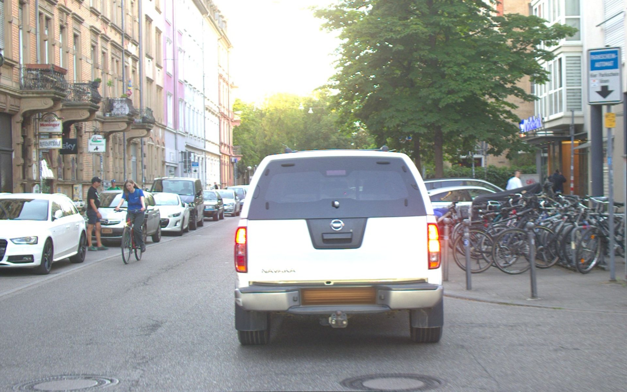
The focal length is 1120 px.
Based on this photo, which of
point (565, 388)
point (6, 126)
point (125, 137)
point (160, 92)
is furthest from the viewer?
point (160, 92)

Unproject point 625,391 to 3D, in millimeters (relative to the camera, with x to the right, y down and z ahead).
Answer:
(2242, 1416, 7999)

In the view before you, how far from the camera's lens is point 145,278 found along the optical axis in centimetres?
1884

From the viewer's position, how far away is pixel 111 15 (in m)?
48.3

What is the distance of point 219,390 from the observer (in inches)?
324

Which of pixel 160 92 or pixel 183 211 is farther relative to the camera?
pixel 160 92

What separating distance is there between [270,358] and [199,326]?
8.18 ft

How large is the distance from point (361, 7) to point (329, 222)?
1118 inches

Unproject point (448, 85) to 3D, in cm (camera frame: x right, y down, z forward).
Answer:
(417, -320, 3397)

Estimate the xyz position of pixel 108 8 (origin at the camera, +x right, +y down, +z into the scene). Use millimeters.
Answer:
(-8771, -7890, 48417)

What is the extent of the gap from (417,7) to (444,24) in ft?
3.62

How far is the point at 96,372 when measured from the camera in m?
9.16

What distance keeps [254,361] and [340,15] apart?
93.5 ft

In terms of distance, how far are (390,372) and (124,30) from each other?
45.0m

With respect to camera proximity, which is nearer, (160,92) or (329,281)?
(329,281)

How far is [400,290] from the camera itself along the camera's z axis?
9.08 m

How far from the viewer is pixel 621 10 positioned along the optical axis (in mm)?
26155

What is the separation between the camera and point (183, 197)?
38.8 metres

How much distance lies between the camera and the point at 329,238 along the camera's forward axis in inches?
356

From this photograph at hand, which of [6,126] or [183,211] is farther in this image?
[183,211]

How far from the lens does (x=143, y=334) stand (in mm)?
11669

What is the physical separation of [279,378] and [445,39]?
28.8m

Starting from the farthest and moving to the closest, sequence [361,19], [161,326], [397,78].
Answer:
[361,19], [397,78], [161,326]
